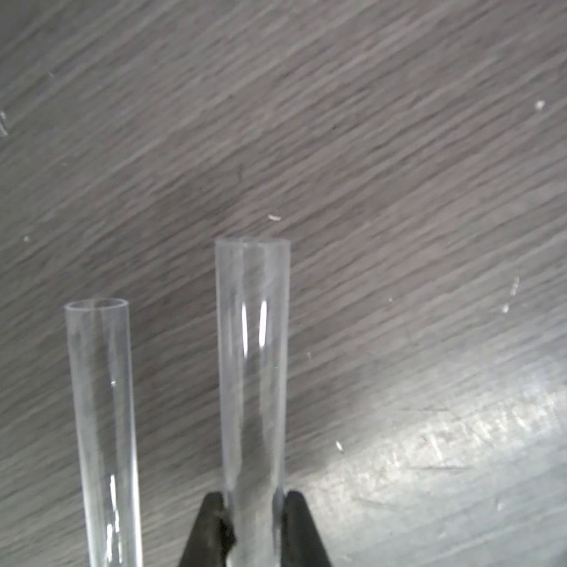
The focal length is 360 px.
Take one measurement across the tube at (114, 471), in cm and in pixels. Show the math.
Physical span ≈ 1.8 cm
Edges: (81, 473), (137, 470)
Apparent span = sqrt((137 - 81)^2 + (473 - 470)^2) = 56 px
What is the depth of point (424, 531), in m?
0.106
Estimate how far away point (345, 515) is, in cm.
10.7
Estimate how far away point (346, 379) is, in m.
0.100
